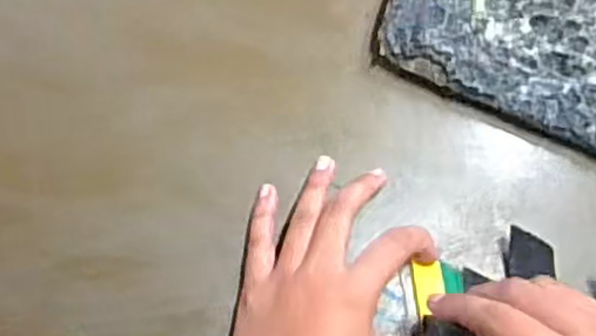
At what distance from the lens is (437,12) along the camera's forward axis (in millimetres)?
469

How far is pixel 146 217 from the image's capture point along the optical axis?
44.4cm

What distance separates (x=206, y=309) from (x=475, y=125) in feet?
0.635

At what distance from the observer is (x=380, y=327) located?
0.416 m

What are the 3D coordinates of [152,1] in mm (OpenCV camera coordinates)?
(-95, -109, 497)

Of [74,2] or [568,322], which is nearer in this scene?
[568,322]

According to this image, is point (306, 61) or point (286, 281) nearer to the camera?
point (286, 281)

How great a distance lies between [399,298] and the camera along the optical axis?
425mm

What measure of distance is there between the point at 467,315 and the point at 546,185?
130 mm

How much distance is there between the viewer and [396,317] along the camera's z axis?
42.1cm

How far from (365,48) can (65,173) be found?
0.200m

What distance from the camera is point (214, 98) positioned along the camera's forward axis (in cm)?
47.4

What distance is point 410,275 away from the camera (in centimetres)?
43.0

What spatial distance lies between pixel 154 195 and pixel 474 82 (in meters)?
0.203

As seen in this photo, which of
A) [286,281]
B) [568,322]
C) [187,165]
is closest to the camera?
[568,322]

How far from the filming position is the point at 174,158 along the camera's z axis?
1.510ft

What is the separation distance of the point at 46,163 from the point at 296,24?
0.586 ft

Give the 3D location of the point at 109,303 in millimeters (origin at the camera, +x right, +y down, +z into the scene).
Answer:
(-103, 74, 420)

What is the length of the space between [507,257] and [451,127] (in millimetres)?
85

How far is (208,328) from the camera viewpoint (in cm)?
41.5

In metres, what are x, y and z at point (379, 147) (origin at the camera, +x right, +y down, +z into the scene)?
(0.049, -0.012, 0.462)

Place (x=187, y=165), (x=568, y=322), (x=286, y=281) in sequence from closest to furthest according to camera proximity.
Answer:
1. (x=568, y=322)
2. (x=286, y=281)
3. (x=187, y=165)

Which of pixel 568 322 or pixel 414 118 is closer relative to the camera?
pixel 568 322
